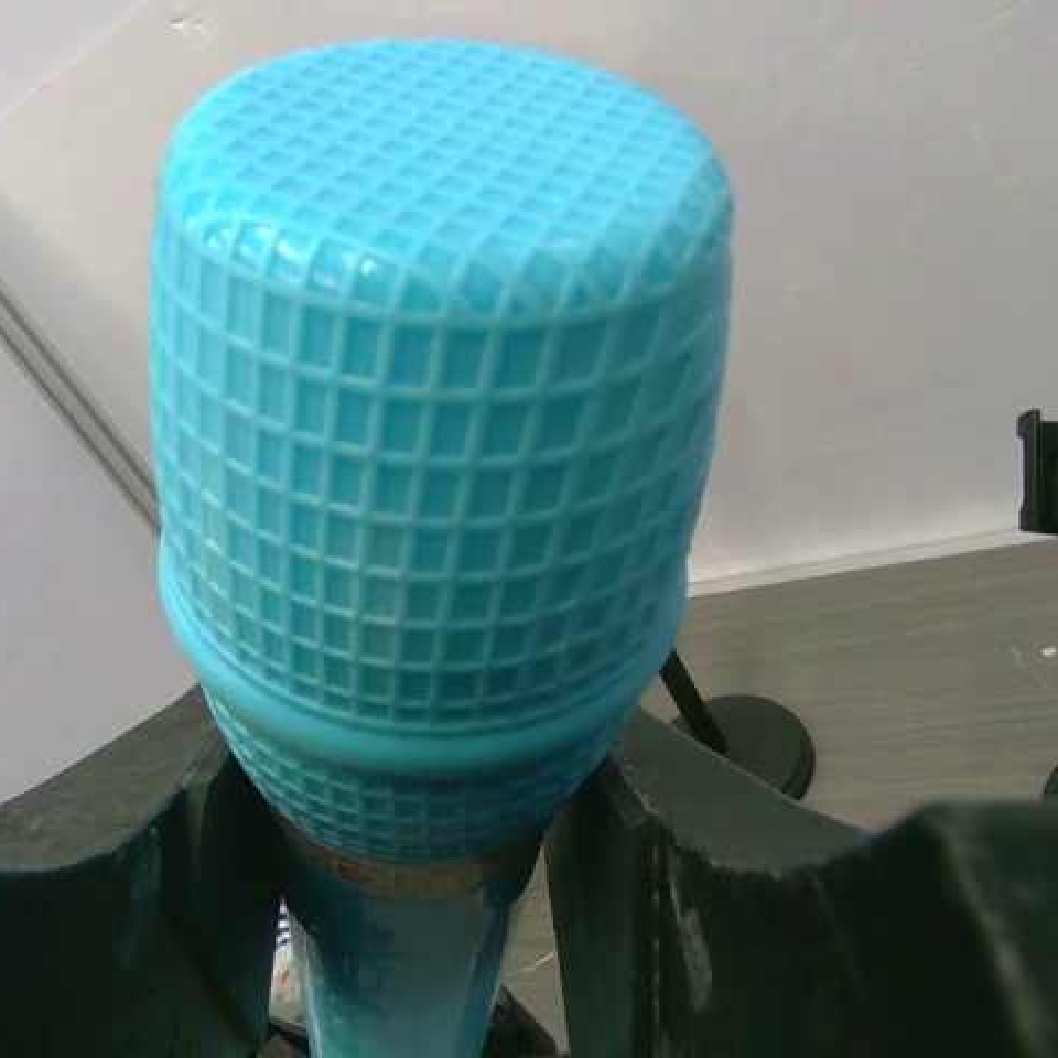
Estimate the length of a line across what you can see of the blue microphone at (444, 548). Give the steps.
Real span: about 3.9 cm
Edges: (162, 548), (686, 548)
Span in the image = 686 - 162 = 524 px
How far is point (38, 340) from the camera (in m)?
0.939
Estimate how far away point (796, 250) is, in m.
0.615
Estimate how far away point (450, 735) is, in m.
0.071
